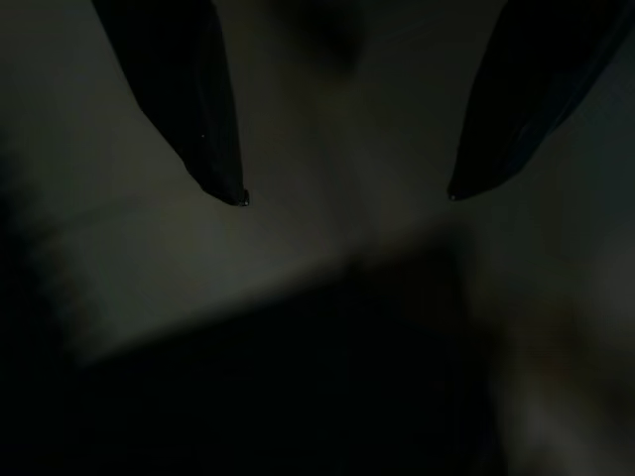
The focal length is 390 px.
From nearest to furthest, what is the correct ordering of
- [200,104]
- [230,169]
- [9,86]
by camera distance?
1. [200,104]
2. [230,169]
3. [9,86]

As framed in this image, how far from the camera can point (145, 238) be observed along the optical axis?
2.772 ft

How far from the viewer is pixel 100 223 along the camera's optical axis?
0.84m

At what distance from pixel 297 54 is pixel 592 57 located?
34.07 inches

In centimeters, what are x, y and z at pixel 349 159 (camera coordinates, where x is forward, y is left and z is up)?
(85.8, -6.9, 18.7)

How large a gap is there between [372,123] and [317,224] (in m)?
0.25

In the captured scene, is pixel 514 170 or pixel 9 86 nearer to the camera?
pixel 514 170

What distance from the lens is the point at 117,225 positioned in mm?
844

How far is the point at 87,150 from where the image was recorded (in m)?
0.84

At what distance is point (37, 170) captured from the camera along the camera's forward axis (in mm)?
838

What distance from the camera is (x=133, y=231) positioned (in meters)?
0.84

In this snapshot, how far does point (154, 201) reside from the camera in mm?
838

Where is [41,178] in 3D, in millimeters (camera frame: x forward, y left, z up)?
(840, 598, 142)

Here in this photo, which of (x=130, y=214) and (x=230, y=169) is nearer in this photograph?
(x=230, y=169)

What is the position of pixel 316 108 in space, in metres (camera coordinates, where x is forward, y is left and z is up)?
(0.849, 0.004, 0.295)

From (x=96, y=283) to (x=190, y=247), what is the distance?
0.714 feet

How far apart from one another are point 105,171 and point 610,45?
930 millimetres

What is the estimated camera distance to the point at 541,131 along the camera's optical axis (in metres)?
0.08

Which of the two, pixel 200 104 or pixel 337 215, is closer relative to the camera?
pixel 200 104

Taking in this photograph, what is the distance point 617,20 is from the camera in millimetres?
62

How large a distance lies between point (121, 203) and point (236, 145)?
84.8 centimetres

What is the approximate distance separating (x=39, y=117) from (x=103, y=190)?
0.683 ft

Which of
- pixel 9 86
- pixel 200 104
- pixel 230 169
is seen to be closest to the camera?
pixel 200 104
